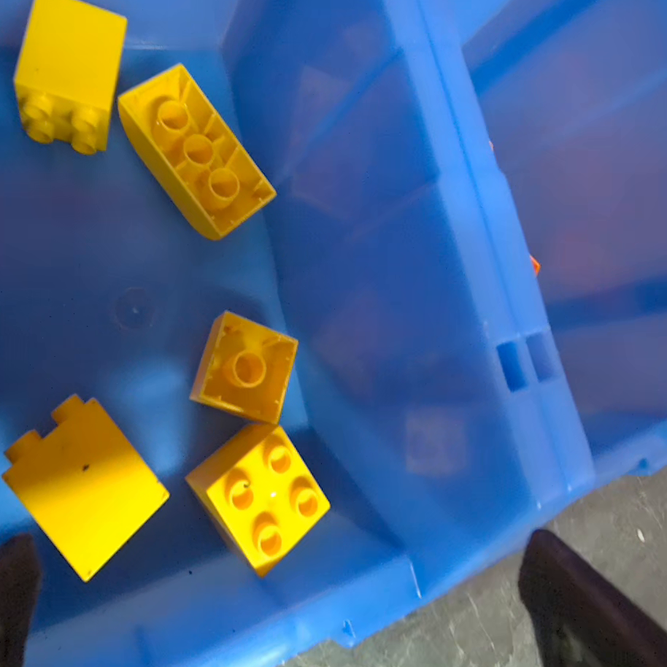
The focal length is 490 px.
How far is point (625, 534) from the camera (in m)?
0.272
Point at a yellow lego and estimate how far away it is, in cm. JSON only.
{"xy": [82, 479], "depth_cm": 15.0}
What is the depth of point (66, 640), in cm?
15.2
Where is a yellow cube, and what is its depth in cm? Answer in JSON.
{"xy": [73, 41], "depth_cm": 17.8}
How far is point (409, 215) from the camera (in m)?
0.138
